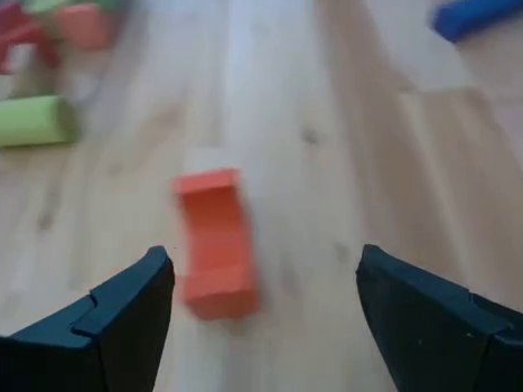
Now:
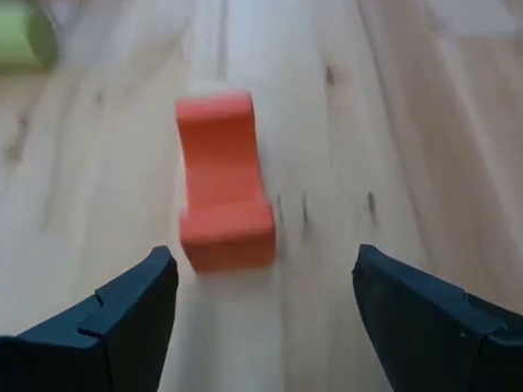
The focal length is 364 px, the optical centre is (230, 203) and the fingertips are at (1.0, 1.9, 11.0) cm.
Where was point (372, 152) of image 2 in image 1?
[344, 207]
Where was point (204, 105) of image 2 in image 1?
[196, 183]
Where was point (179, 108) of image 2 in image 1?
[176, 186]
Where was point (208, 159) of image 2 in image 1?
[204, 228]
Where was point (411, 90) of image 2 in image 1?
[379, 146]
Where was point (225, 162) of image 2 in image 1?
[218, 230]
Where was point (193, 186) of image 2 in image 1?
[193, 251]
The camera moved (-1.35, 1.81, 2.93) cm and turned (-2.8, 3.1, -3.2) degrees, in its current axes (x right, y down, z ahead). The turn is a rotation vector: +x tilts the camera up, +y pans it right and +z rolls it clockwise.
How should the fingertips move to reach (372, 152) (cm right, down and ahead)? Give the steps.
Same point in image 1: (344, 207)
Lens distortion: small
With the camera's turn undone = (344, 207) rotated by (2.8, -3.1, 3.2) degrees = (323, 195)
Disparity in x = 323 - 372 = -49 px
Pixels from centre = 323 - 230 = 93 px
Depth = (focal length × move right - pixels from centre × move ahead) / disparity = (364 × (-1.35) - 93 × 2.93) / (-49) = (-491.4 - 272.49) / (-49) = -763.89 / (-49) = 15.6 cm
Right of the camera = (x - centre x) × depth / focal length = (372 - 230) × 15.6 / 364 = 6.1 cm
Down from the camera = (y - centre y) × depth / focal length = (152 - 203) × 15.6 / 364 = -2.2 cm
From the fingertips = (right, down, depth) - fingertips = (6.1, -2.2, 15.6) - (1.0, 1.9, 11.0) = (5.1, -4.1, 4.6) cm
Is that point where the fingertips would close? no
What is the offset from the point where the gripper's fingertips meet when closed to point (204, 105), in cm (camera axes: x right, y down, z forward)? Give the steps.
Same point in image 1: (196, 183)
Lens distortion: small
With the camera's turn undone = (196, 183) rotated by (2.8, -3.1, 3.2) degrees = (178, 162)
Disparity in y = 162 - 105 = 57 px
Pixels from centre = 162 - 203 = -41 px
Depth = (focal length × move down - pixels from centre × move ahead) / disparity = (364 × 1.81 - (-41) × 2.93) / 57 = (658.84 - (-120.13)) / 57 = 778.97 / 57 = 13.7 cm
Right of the camera = (x - centre x) × depth / focal length = (204 - 230) × 13.7 / 364 = -1.0 cm
Down from the camera = (y - centre y) × depth / focal length = (105 - 203) × 13.7 / 364 = -3.7 cm
From the fingertips = (right, down, depth) - fingertips = (-1.0, -3.7, 13.7) - (1.0, 1.9, 11.0) = (-2.0, -5.6, 2.7) cm
Is that point where the fingertips would close? no
